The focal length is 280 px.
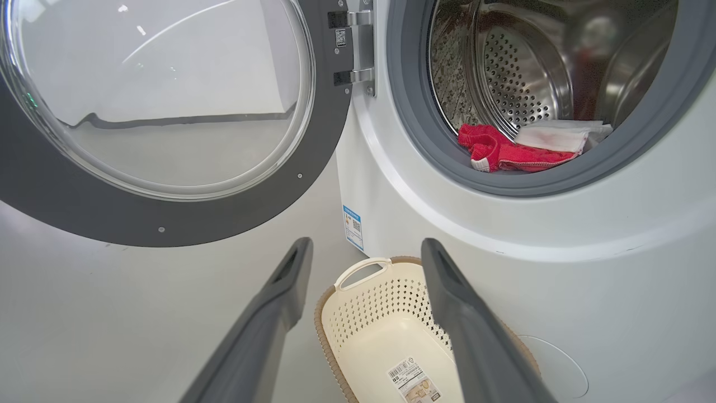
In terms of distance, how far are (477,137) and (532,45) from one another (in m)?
0.30

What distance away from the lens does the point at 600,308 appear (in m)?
0.28

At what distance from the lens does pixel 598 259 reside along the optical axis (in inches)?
10.43

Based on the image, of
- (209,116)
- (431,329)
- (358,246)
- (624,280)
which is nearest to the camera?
(624,280)

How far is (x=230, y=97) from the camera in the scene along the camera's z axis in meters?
0.37

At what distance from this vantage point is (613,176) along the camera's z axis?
24.4 centimetres

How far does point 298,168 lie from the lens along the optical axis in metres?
0.44

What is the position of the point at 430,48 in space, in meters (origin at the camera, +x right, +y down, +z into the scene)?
(0.116, -0.233, 0.415)

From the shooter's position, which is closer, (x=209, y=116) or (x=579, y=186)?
(x=579, y=186)

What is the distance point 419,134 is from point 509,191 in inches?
5.84

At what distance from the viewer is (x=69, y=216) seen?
0.29m

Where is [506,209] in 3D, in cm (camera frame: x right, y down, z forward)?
(19.2, 1.1, 34.3)

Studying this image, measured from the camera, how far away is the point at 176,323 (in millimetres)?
529

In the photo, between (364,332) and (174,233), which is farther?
(364,332)

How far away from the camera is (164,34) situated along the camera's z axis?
304 millimetres

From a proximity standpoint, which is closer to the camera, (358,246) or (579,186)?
(579,186)

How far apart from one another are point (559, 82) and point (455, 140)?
11.77 inches

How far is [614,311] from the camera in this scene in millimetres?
270

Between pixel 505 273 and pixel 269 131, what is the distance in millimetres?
390

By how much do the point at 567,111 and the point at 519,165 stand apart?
321mm

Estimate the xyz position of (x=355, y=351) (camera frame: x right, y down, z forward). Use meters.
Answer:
(0.001, 0.265, 0.476)

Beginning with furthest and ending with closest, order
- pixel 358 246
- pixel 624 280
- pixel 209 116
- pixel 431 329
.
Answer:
pixel 358 246 > pixel 431 329 > pixel 209 116 > pixel 624 280

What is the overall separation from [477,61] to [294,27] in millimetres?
419
